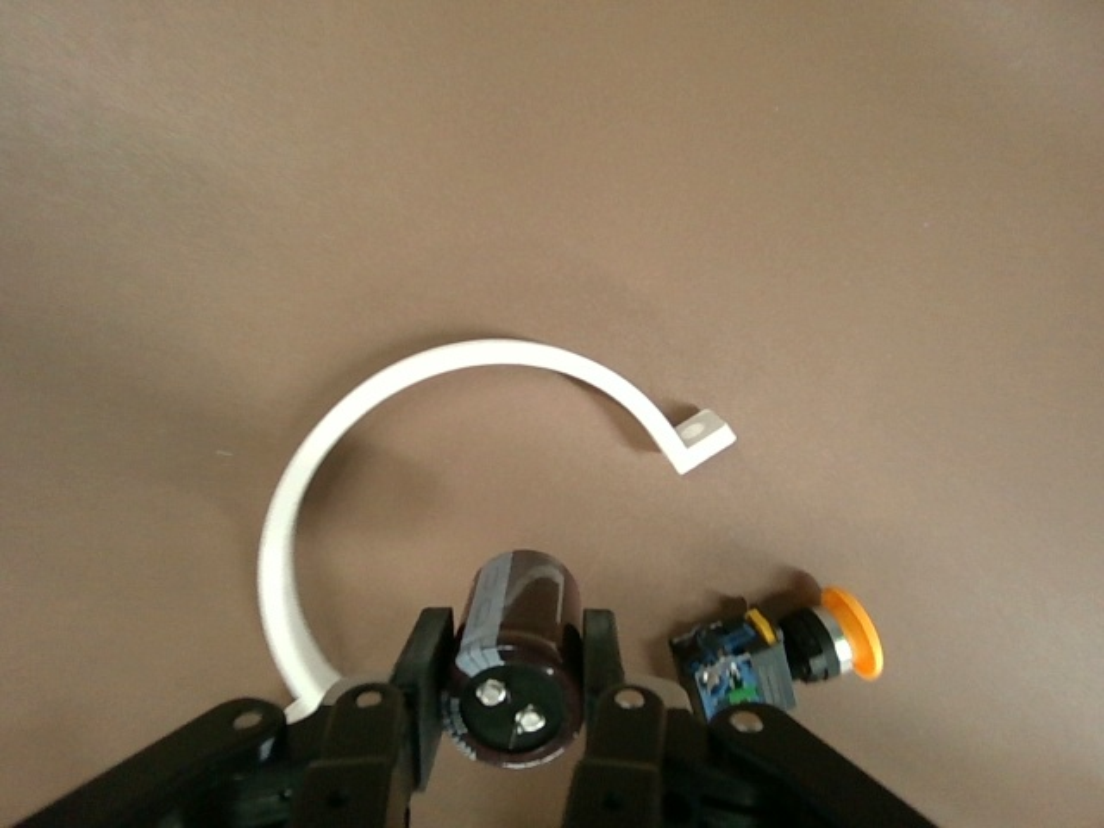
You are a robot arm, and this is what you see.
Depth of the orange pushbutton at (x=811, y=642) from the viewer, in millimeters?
approx. 261 millimeters
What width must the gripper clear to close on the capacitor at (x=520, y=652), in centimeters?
approx. 2.6 centimeters
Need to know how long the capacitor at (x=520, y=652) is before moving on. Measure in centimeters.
approx. 5.1 centimeters
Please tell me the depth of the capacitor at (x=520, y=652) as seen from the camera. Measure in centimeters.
approx. 12.9 centimeters
